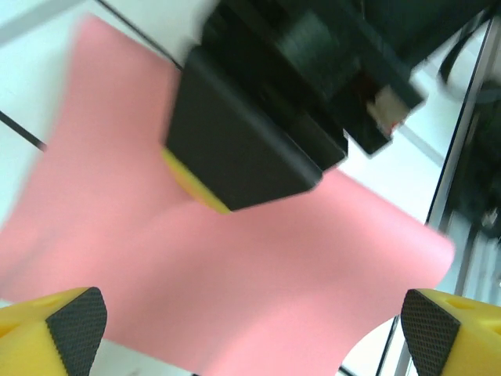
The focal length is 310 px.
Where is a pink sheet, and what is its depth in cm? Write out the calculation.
Pixel: (272, 289)
Edge pixels: (44, 154), (355, 344)
Apparent size = √((355 − 44)² + (344 − 154)²) = 364 px
Actual size ≈ 20.9 cm
Distance = focal length × actual size / apparent size = 310 × 20.9 / 364 = 17.8 cm
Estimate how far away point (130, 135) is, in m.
0.183
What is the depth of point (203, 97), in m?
0.096
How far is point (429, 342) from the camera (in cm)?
8.0
